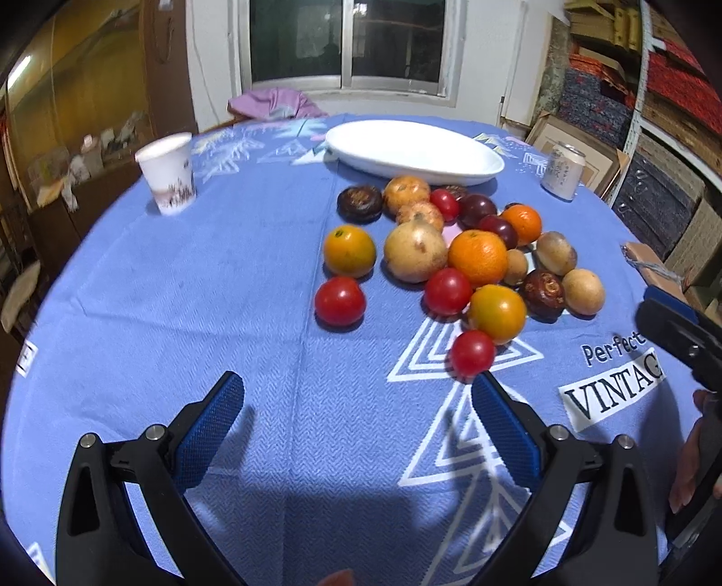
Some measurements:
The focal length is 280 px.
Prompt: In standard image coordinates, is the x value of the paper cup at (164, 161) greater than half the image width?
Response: No

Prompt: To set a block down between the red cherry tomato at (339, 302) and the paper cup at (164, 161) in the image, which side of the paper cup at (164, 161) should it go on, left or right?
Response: Right

